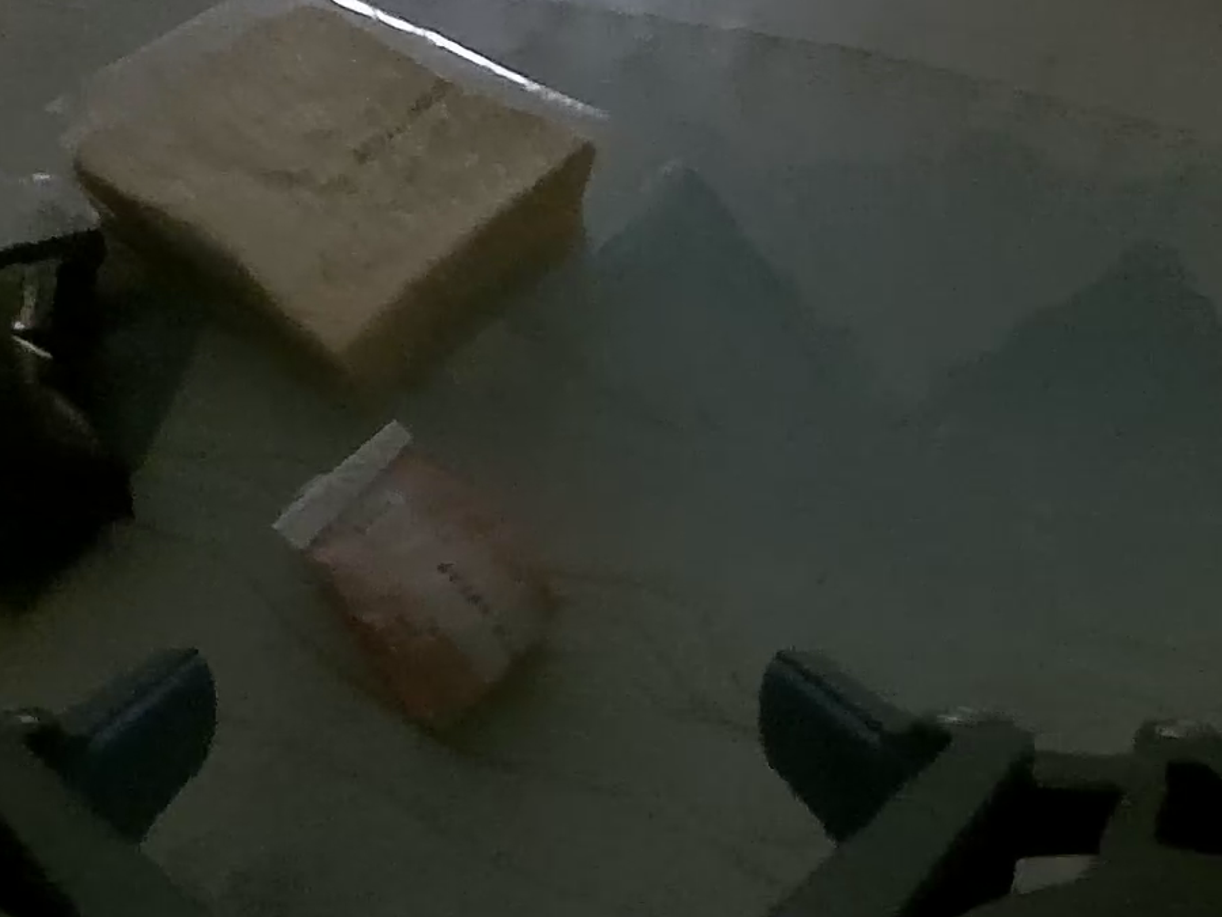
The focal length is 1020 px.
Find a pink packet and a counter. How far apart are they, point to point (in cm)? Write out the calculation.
Pink packet: pixel (427, 582), depth ≈ 16.2 cm
Counter: pixel (922, 154), depth ≈ 24.5 cm
Difference in the image plane ≈ 15.9 cm
Depth difference = 24.5 - 16.2 = 8.3 cm
Distance = √(difference in the image plane² + depth difference²) = √(15.9² + 8.3²) = 17.9 cm
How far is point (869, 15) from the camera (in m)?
0.279
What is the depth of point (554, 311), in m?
0.221
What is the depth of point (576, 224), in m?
0.229
